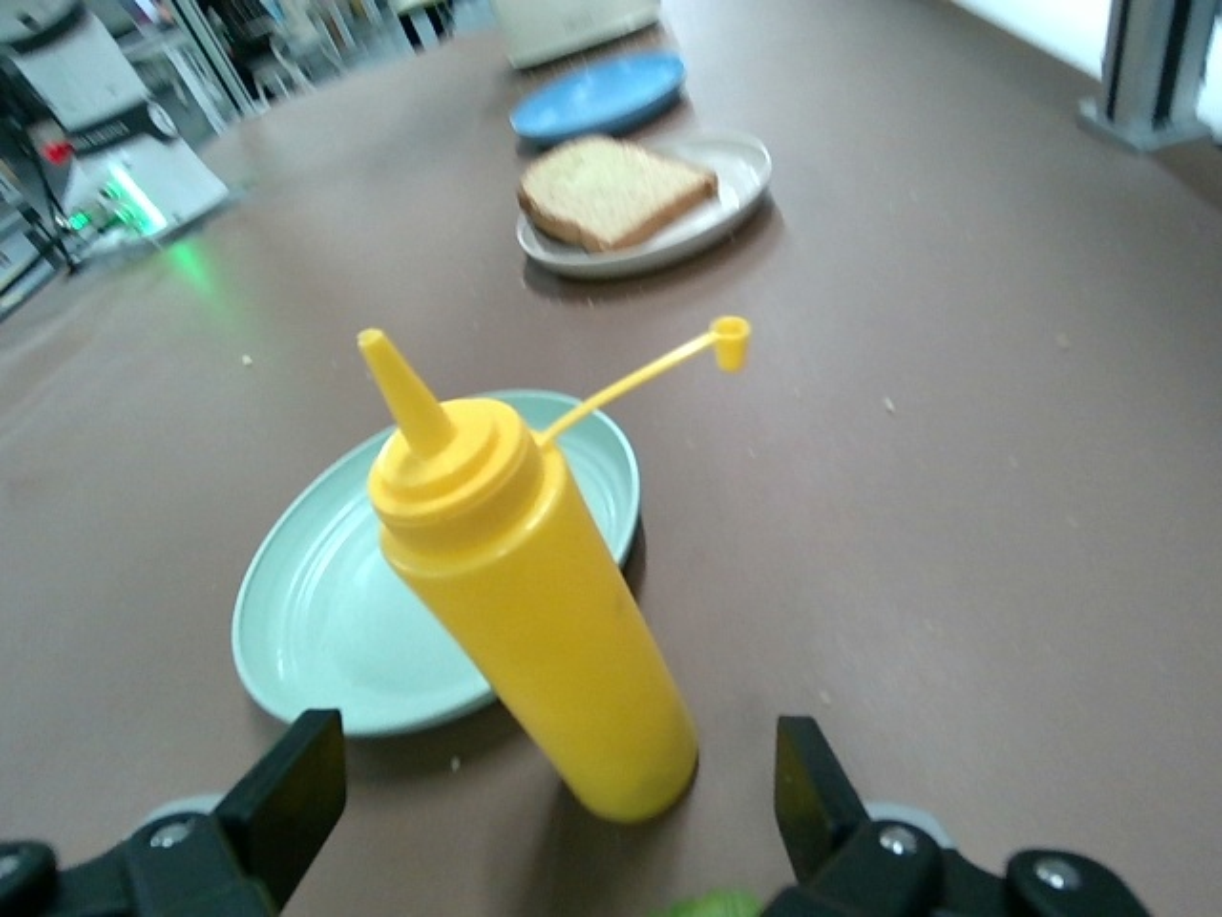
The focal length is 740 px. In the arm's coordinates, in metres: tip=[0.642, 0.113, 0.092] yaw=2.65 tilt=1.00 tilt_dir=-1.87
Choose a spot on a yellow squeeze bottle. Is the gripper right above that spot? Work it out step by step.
Yellow squeeze bottle: pixel (535, 612)
Where the gripper would land: (672, 883)
Offset right in the image ≈ -0.002 m
Offset up in the image ≈ 0.021 m
Image right, in the arm's axes = (cos(yaw), sin(yaw)) = (cos(2.65), sin(2.65)) = (-0.882, 0.472)
Image up, in the arm's axes = (-sin(yaw), cos(yaw)) = (-0.472, -0.882)
Move = offset right * image right + offset up * image up = -0.002 * (-0.882, 0.472) + 0.021 * (-0.472, -0.882) = (-0.008, -0.019) m
Goal = tip + move = (0.642, 0.113) + (-0.008, -0.019) = (0.634, 0.094) m
Length of the move = sqrt((-0.008)^2 + (-0.019)^2) = 0.021 m
Lined up (within 0.02 m)? 0.021 >= 0.02, so no
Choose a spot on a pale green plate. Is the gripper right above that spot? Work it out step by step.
Pale green plate: pixel (327, 612)
Where the gripper would land: (672, 883)
Offset right in the image ≈ -0.155 m
Offset up in the image ≈ 0.133 m
Image right, in the arm's axes = (cos(yaw), sin(yaw)) = (cos(2.65), sin(2.65)) = (-0.882, 0.472)
Image up, in the arm's axes = (-sin(yaw), cos(yaw)) = (-0.472, -0.882)
Move = offset right * image right + offset up * image up = -0.155 * (-0.882, 0.472) + 0.133 * (-0.472, -0.882) = (0.074, -0.190) m
Goal = tip + move = (0.642, 0.113) + (0.074, -0.190) = (0.716, -0.077) m
Length of the move = sqrt(0.074^2 + (-0.190)^2) = 0.204 m
Lined up (within 0.02 m)? 0.204 >= 0.02, so no
